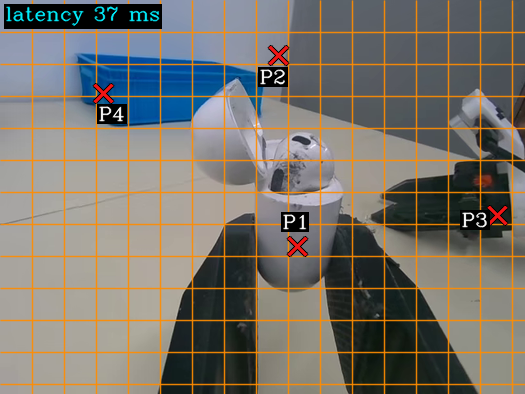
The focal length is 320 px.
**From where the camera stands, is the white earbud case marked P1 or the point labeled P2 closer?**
the white earbud case marked P1

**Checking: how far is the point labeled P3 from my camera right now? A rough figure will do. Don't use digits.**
ten inches

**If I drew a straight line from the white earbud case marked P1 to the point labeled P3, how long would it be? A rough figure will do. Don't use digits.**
ten inches

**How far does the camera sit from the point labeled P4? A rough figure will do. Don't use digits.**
nineteen inches

